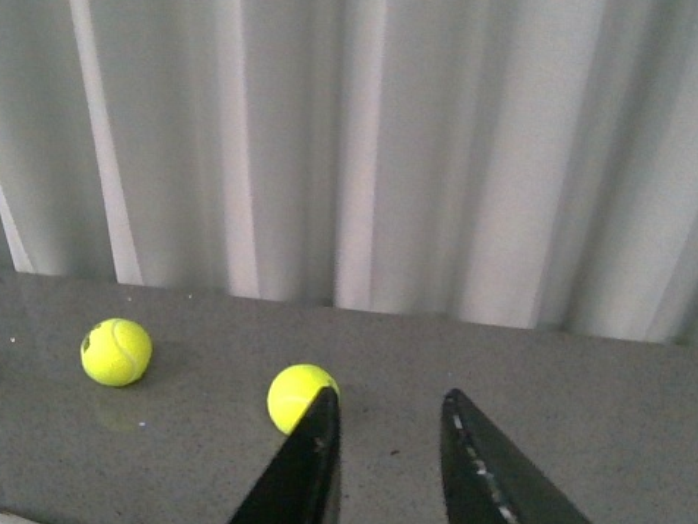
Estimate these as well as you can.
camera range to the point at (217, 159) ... 25.9 inches
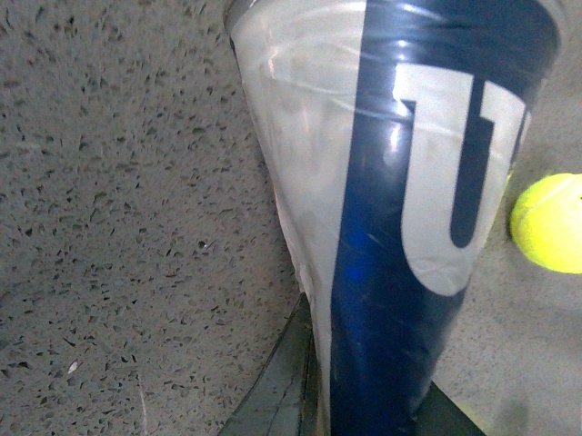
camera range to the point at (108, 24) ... 4.0 inches
